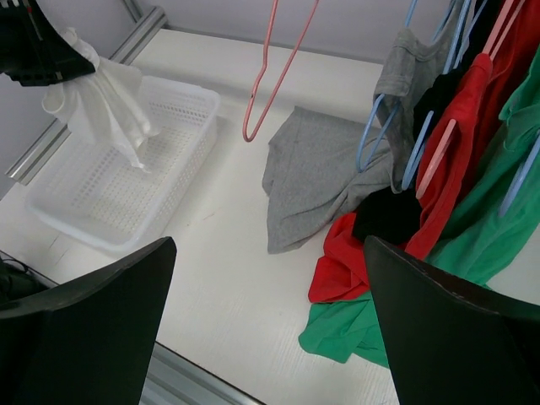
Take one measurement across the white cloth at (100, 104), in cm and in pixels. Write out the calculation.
Real span ≈ 13.2 cm
Opposite edges: (80, 137), (125, 66)
Span in the image = √((125 - 80)² + (137 - 66)²) = 84 px
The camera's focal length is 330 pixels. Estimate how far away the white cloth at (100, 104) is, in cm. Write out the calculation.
Depth = focal length · real span / span in the image = 330 · 13.2 / 84 = 51.9 cm
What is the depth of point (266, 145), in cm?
68.7
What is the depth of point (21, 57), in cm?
38.0
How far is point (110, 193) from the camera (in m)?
0.693
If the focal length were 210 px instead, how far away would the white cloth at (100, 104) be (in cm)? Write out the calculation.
Depth = focal length · real span / span in the image = 210 · 13.2 / 84 = 33.0 cm
